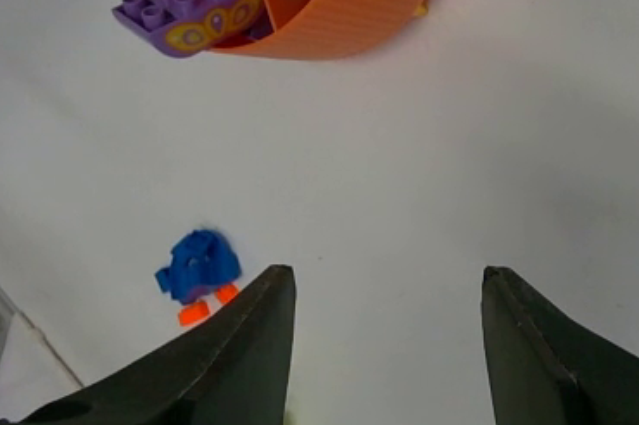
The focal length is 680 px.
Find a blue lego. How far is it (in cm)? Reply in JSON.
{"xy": [204, 265], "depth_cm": 43.3}
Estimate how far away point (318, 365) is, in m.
0.407
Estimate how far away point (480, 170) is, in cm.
34.2
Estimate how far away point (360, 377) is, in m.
0.391
